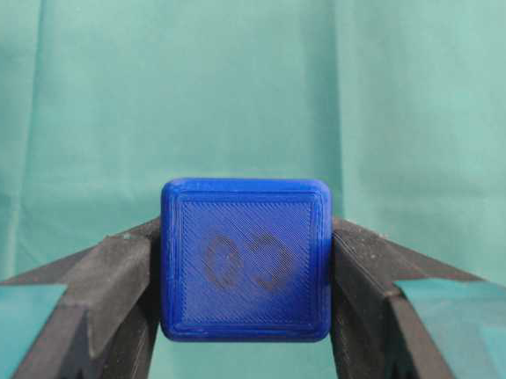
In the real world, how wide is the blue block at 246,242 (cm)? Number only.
4.1
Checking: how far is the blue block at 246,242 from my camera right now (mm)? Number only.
139
